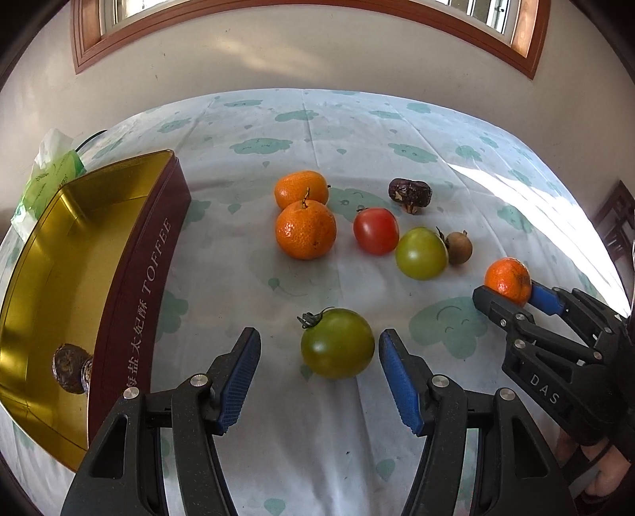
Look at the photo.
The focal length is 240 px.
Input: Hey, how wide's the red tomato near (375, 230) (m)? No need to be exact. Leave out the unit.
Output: 0.03
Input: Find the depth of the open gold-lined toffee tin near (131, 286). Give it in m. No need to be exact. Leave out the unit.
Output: 0.11
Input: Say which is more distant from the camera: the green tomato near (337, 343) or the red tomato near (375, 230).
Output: red tomato
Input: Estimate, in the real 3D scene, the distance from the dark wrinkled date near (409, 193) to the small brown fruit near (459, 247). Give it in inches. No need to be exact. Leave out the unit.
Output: 2
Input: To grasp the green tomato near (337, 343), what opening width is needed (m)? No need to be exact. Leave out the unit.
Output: 0.04
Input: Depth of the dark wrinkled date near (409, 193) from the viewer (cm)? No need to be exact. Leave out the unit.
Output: 18
